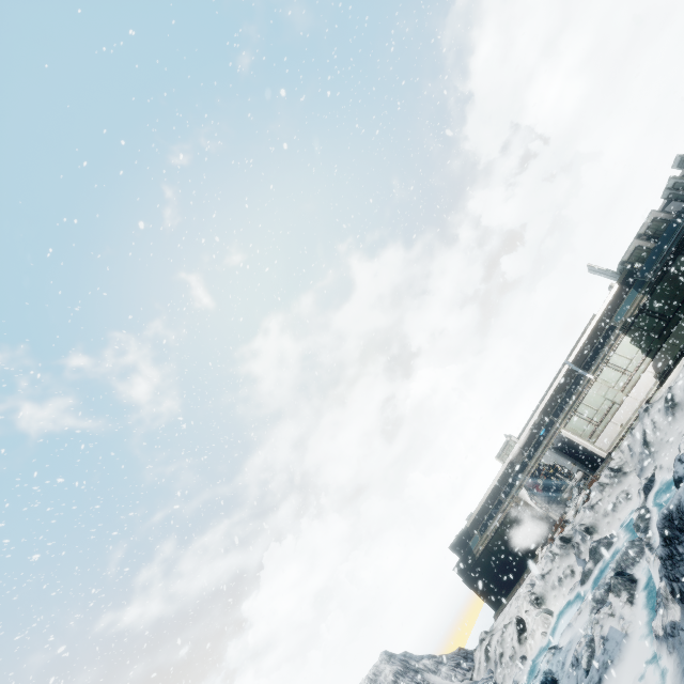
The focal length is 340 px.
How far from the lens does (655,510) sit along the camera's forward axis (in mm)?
13883

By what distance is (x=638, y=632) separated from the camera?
1018 centimetres

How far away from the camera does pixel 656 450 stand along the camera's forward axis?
53.2 ft

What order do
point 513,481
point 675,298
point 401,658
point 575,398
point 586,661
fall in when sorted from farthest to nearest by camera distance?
point 513,481 > point 401,658 > point 575,398 > point 675,298 > point 586,661

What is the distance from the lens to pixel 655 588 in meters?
11.0

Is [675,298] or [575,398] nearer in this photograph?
[675,298]

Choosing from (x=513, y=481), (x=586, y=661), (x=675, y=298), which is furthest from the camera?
(x=513, y=481)

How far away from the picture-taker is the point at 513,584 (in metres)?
24.2

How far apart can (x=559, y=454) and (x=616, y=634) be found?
13053 millimetres

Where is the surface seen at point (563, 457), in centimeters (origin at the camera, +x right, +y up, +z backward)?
(1447, -757, -2231)

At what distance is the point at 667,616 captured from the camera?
28.5 ft

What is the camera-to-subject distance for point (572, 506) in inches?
856

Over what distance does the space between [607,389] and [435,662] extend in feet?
69.8

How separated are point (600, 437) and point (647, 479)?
19.0ft

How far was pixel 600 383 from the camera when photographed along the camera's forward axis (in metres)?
21.3

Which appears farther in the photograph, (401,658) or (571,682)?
(401,658)

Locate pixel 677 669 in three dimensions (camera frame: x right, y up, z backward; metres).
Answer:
(7.67, -7.49, -7.82)

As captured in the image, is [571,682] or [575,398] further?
[575,398]

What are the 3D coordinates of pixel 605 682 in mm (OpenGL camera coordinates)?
(7745, -10008, -10055)

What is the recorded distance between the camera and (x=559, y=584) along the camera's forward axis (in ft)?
59.0

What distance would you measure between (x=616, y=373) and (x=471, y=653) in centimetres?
2165

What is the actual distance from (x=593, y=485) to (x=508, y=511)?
7087 mm

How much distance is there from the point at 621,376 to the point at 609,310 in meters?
4.93
